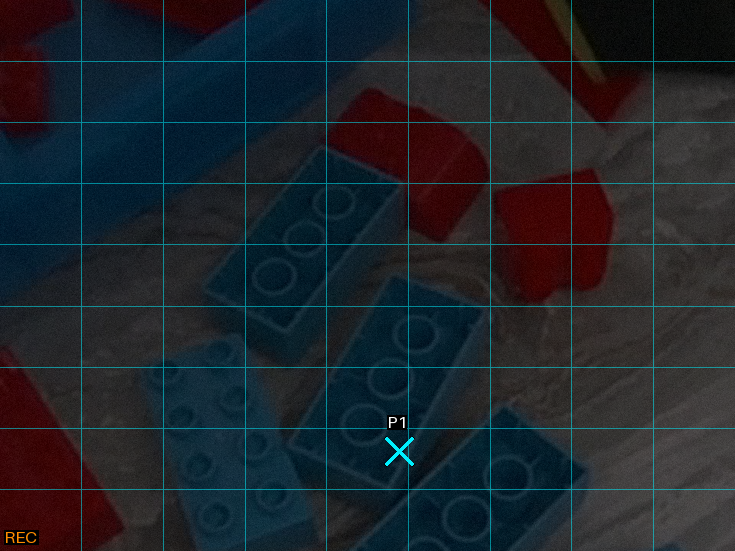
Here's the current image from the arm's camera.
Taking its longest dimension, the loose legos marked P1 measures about 6.7 cm.
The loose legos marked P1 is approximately 3.6 cm in width.
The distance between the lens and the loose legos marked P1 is 33.1 cm.
